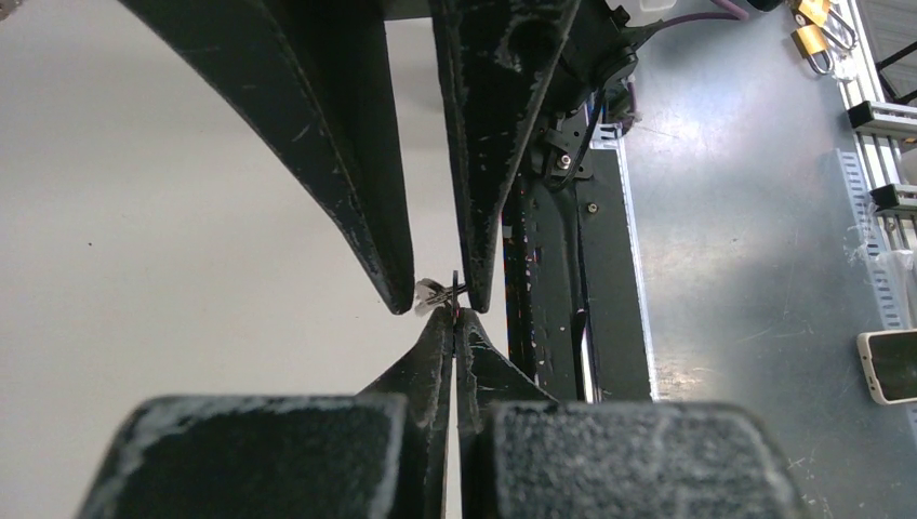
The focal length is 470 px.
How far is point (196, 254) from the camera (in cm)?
36.7
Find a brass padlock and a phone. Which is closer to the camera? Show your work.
Brass padlock: at (807, 35), depth ≈ 63.5 cm
Phone: at (887, 348), depth ≈ 53.2 cm
Compare the depths: 53.2 < 63.5
Answer: phone
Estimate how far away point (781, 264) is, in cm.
53.3
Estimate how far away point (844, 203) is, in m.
0.590
